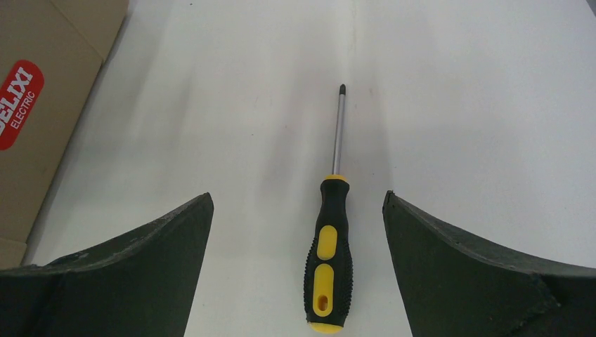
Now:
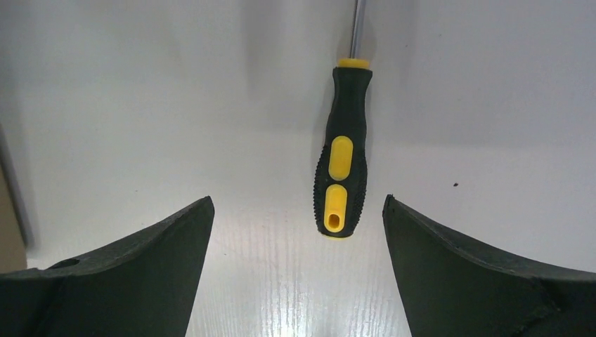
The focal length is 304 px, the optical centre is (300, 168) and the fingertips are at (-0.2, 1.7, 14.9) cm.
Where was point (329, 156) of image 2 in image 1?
[318, 243]
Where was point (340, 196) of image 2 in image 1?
[327, 274]
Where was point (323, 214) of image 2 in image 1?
[312, 299]
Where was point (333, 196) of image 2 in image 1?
[321, 275]
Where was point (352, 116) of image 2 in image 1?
[335, 210]
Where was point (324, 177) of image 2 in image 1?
[313, 260]
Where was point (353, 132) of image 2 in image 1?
[337, 222]
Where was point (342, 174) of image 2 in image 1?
[329, 255]
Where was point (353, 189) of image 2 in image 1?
[340, 269]
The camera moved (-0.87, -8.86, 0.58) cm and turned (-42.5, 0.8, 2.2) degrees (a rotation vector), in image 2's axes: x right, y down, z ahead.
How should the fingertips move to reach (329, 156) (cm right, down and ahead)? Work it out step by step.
Match in image 1: (318, 243)
Lens distortion: small
With the camera's turn undone = (318, 243) rotated by (42.5, -0.8, -2.2) degrees = (314, 1)
Shift in y = 1 - 156 = -155 px
Pixels from centre = 1 - 168 = -167 px
Depth = (focal length * move down - pixels from centre * move ahead) / shift = (304 * (-8.86) - (-167) * 0.58) / (-155) = (-2693.44 - (-96.86)) / (-155) = -2596.58 / (-155) = 16.8 cm
Right of the camera = (x - centre x) * depth / focal length = (329 - 300) * 16.8 / 304 = 1.6 cm
Down from the camera = (y - centre y) * depth / focal length = (156 - 168) * 16.8 / 304 = -0.7 cm
Offset = (right, down, depth) - fingertips = (1.6, -0.7, 16.8) - (-0.2, 1.7, 14.9) = (1.8, -2.4, 1.9) cm
Is that point where the fingertips would close? no
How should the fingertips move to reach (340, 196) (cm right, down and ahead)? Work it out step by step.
Match in image 1: (327, 274)
Lens distortion: small
With the camera's turn undone = (327, 274) rotated by (42.5, -0.8, -2.2) degrees = (323, 36)
Shift in y = 36 - 196 = -160 px
Pixels from centre = 36 - 168 = -132 px
Depth = (focal length * move down - pixels from centre * move ahead) / shift = (304 * (-8.86) - (-132) * 0.58) / (-160) = (-2693.44 - (-76.56)) / (-160) = -2616.88 / (-160) = 16.4 cm
Right of the camera = (x - centre x) * depth / focal length = (340 - 300) * 16.4 / 304 = 2.2 cm
Down from the camera = (y - centre y) * depth / focal length = (196 - 168) * 16.4 / 304 = 1.5 cm
Offset = (right, down, depth) - fingertips = (2.2, 1.5, 16.4) - (-0.2, 1.7, 14.9) = (2.4, -0.2, 1.5) cm
Is that point where the fingertips would close? maybe
